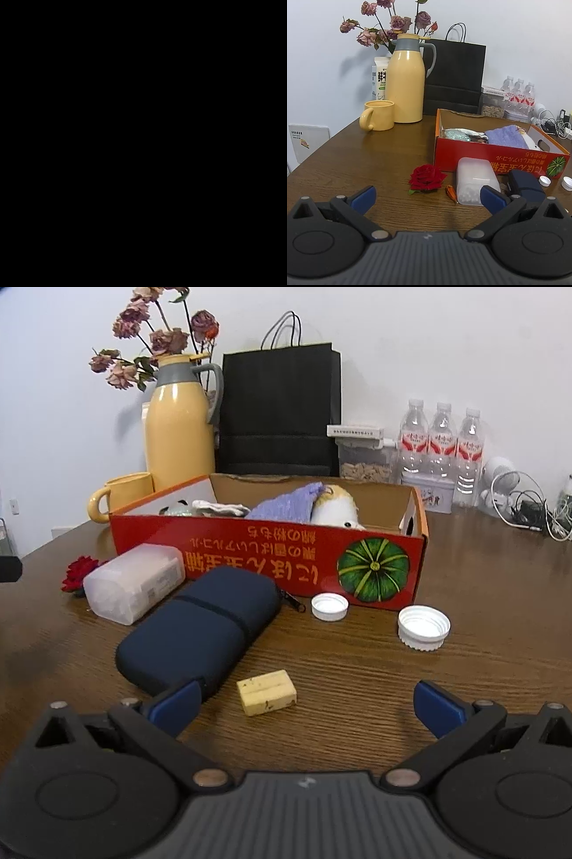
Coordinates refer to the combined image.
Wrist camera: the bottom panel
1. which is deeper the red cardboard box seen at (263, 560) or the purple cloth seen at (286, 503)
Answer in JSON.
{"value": "purple cloth"}
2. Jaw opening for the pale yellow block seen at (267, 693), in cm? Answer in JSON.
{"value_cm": 2.3}
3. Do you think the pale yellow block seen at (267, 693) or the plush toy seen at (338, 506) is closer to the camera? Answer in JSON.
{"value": "pale yellow block"}
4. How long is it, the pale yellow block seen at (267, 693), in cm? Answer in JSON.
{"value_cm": 3.2}
